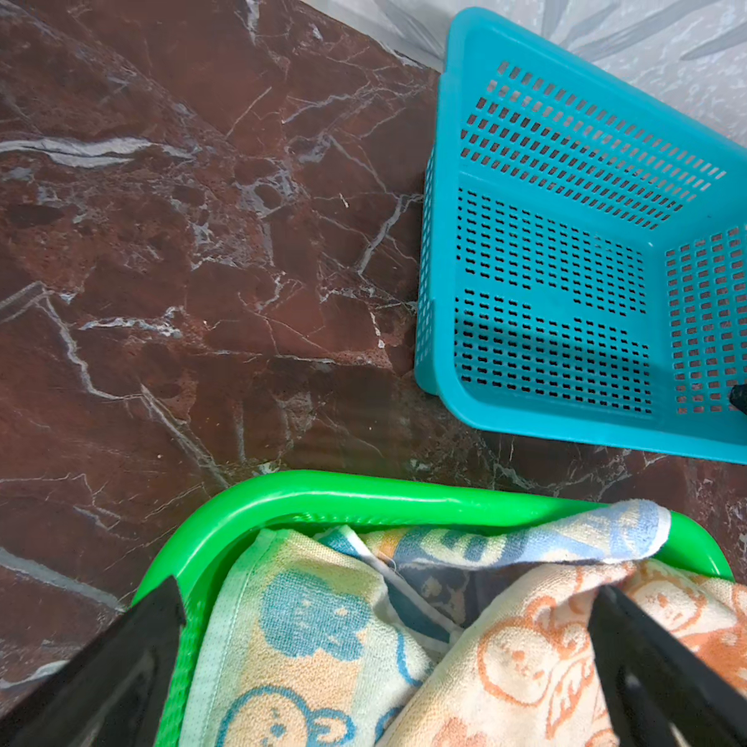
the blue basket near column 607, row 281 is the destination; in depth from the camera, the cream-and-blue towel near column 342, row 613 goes farther
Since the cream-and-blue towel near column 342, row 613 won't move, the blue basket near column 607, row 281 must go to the left in the image to meet it.
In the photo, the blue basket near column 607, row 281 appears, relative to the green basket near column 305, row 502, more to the right.
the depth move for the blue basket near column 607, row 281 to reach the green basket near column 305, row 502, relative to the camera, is closer
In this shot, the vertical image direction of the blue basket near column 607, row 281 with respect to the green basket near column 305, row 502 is up.
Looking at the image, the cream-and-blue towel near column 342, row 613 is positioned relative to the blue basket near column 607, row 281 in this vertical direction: down.
